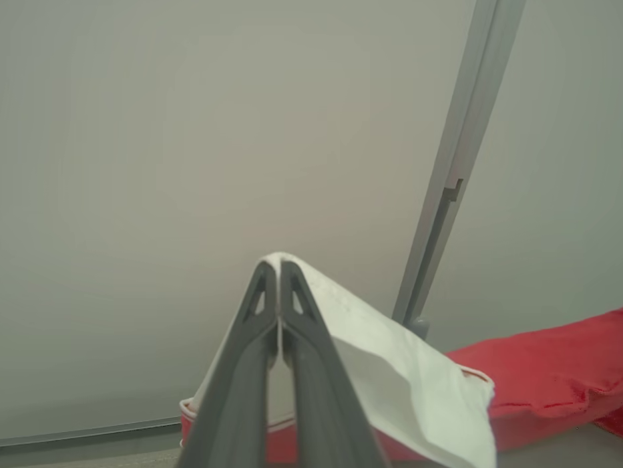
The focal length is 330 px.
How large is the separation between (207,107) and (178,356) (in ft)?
1.178

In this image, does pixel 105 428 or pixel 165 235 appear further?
pixel 105 428

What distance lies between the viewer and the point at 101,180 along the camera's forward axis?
0.344 m

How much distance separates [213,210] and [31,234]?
208 millimetres

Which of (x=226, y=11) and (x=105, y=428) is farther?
(x=105, y=428)

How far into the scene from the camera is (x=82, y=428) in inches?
18.72

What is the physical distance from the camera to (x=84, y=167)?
333 mm

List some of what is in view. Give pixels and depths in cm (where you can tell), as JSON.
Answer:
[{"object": "garment", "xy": [578, 367]}, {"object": "white panel", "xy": [398, 374]}, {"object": "pale wall", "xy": [58, 160], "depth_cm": 32.2}, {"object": "grey post", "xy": [458, 146], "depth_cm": 47.3}]

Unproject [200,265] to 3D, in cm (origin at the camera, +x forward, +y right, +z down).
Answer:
(42.5, -14.8, 4.2)

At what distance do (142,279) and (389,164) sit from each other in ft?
1.185

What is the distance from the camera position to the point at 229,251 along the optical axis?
429 millimetres

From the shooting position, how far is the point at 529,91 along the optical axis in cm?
46.5

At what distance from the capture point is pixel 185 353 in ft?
1.571

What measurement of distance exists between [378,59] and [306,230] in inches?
8.75

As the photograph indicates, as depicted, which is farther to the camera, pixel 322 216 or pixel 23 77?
pixel 322 216

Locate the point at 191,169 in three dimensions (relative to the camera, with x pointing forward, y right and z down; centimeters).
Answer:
(37.1, -13.8, -7.5)

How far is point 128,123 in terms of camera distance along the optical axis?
1.086 feet

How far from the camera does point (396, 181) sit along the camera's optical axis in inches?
18.38
